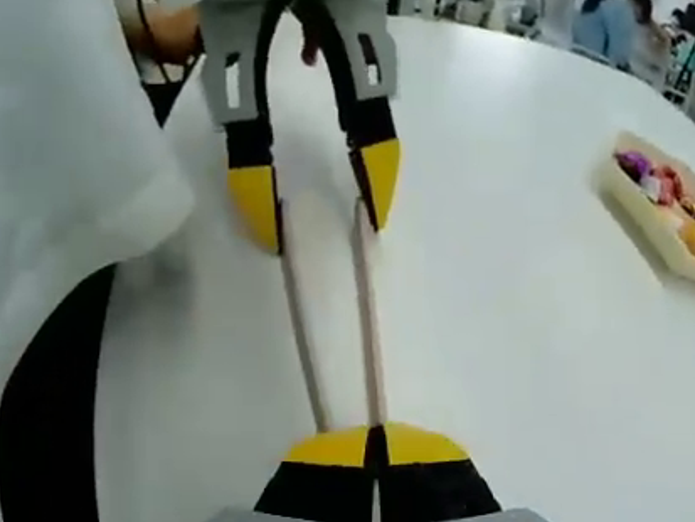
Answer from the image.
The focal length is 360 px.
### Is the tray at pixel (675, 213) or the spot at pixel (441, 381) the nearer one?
the spot at pixel (441, 381)

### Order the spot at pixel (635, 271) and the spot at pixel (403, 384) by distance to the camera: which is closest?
the spot at pixel (403, 384)

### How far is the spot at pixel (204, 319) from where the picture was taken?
156 millimeters

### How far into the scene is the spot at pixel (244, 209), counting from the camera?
164 millimeters

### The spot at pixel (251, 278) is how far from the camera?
172 millimeters

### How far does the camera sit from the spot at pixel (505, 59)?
469 millimeters

